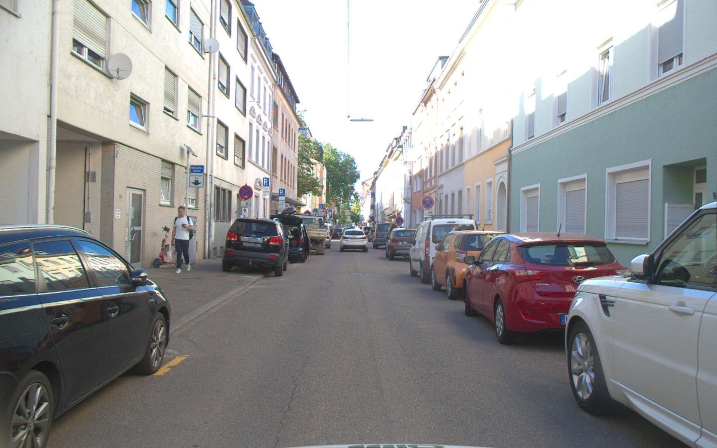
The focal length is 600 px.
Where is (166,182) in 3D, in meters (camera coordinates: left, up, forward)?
(6.64, 1.21, 20.27)

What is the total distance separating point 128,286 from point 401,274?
15251 millimetres

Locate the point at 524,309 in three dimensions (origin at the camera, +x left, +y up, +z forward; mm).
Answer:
(-2049, -1089, 7739)

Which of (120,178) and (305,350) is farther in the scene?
(120,178)

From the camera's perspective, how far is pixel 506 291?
808 cm

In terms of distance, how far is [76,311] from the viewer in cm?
417

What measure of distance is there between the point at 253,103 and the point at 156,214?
18.6 meters

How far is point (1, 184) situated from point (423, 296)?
344 inches

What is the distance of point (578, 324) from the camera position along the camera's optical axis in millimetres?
5517

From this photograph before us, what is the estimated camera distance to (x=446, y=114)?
129 feet

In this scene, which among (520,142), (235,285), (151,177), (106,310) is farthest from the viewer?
(520,142)

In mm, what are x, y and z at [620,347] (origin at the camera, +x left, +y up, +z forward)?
(-1970, -931, 4638)

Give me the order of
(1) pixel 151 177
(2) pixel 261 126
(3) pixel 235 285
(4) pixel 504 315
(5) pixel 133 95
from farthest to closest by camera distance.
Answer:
(2) pixel 261 126, (1) pixel 151 177, (5) pixel 133 95, (3) pixel 235 285, (4) pixel 504 315

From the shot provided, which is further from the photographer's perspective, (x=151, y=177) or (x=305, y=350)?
(x=151, y=177)

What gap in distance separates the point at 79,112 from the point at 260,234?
659 centimetres

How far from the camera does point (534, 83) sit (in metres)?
20.6

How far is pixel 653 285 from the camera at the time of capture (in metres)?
4.22

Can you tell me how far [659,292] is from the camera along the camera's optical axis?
4.21 meters

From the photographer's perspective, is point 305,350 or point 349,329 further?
point 349,329

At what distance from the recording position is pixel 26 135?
10740mm

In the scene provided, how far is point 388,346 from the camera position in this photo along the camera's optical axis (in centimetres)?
767

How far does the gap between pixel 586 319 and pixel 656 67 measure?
916cm

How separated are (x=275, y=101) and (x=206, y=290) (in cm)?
3388
